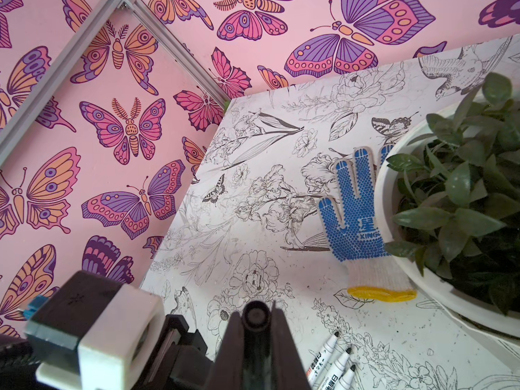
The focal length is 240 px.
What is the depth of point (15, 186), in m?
0.52
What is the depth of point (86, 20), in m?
0.54
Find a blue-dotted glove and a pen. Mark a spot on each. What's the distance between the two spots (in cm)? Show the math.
Blue-dotted glove: at (378, 280), depth ≈ 29.5 cm
Pen: at (325, 353), depth ≈ 29.8 cm
Offset in the image plane ≈ 10.9 cm
Depth offset = 29.8 − 29.5 = 0.3 cm
Straight-line distance = √(offset in the image plane² + depth offset²) = √(10.9² + 0.3²) = 10.9 cm
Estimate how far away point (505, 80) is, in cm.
14.0
